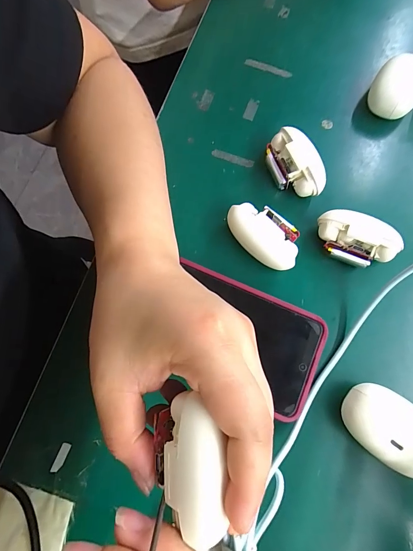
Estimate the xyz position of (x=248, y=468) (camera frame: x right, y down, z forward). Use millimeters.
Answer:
(15, 70, 112)

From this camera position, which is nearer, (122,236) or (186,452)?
(186,452)

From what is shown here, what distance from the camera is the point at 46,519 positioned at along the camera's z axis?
0.680 feet

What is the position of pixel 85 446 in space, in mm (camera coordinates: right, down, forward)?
(-87, 124, 223)

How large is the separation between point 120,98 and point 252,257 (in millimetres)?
156

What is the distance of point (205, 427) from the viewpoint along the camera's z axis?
0.12 meters

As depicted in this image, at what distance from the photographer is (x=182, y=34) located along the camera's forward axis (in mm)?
462

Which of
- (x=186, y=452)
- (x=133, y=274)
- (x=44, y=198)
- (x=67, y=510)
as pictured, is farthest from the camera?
(x=44, y=198)

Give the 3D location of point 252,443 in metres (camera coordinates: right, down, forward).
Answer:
(0.017, 0.061, 0.112)

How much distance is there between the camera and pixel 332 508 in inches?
8.46

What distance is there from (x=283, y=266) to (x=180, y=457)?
0.536 ft

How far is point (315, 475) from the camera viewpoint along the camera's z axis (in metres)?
0.22

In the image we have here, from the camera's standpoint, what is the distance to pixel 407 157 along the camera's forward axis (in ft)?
0.97

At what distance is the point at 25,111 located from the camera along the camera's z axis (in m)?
0.33

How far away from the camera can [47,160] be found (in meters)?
1.08

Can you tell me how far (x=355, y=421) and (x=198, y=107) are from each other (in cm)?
29.5

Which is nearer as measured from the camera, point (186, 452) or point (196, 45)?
point (186, 452)

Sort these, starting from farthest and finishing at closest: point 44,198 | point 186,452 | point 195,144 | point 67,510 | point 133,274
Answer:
point 44,198
point 195,144
point 67,510
point 133,274
point 186,452

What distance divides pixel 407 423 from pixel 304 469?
0.08 metres

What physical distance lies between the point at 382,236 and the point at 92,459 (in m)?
0.27

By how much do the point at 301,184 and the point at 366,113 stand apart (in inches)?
4.44

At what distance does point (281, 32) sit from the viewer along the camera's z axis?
0.33 m

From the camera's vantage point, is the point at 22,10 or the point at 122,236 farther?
the point at 22,10
